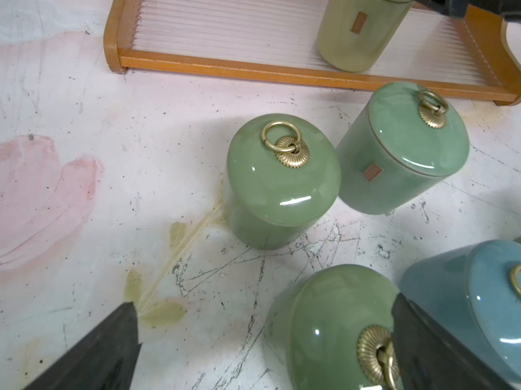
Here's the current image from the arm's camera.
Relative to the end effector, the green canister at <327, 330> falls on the right.
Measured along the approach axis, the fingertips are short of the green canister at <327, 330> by 1.5 cm.
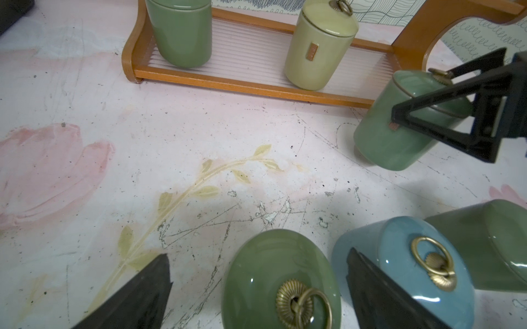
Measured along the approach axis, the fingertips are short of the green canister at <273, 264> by 1.1 cm.
